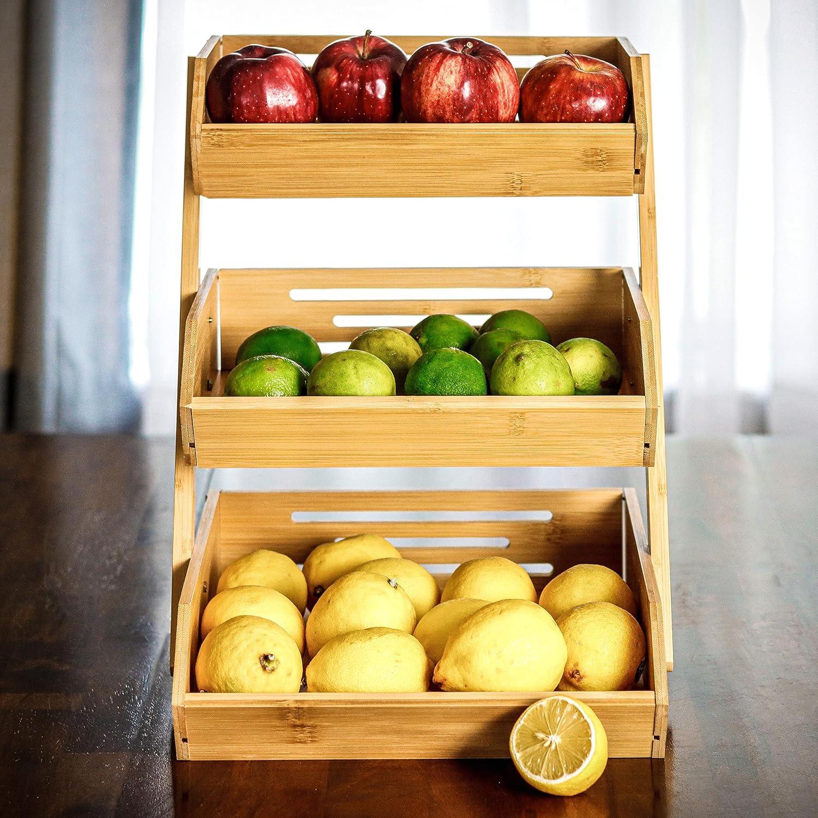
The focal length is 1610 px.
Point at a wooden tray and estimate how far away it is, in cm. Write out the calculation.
Location: (430, 710)
Opposite edges: (176, 653), (655, 587)
Span in pixels = sqrt((655 - 176)**2 + (653 - 587)**2) = 484 px
Real span ~ 30.5 cm
Distance from the camera = focal length * real span / span in pixels = 1610 * 30.5 / 484 = 101.5 cm
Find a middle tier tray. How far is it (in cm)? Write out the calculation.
Location: (415, 415)
Opposite edges: (183, 372), (654, 369)
Span in pixels = sqrt((654 - 183)**2 + (372 - 369)**2) = 471 px
Real span ~ 30.1 cm
Distance from the camera = focal length * real span / span in pixels = 1610 * 30.1 / 471 = 102.9 cm
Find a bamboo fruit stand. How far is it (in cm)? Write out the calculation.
Location: (416, 418)
Opposite edges: (387, 757), (431, 40)
Span in pixels = sqrt((431 - 387)**2 + (757 - 40)**2) = 718 px
Real span ~ 46.4 cm
Distance from the camera = focal length * real span / span in pixels = 1610 * 46.4 / 718 = 104.0 cm
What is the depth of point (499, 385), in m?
1.043
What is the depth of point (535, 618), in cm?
97.3
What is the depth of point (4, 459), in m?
1.525
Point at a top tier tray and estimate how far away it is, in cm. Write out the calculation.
Location: (422, 145)
Opposite edges: (190, 145), (644, 136)
Span in pixels = sqrt((644 - 190)**2 + (145 - 136)**2) = 454 px
Real span ~ 29.4 cm
Distance from the camera = focal length * real span / span in pixels = 1610 * 29.4 / 454 = 104.3 cm
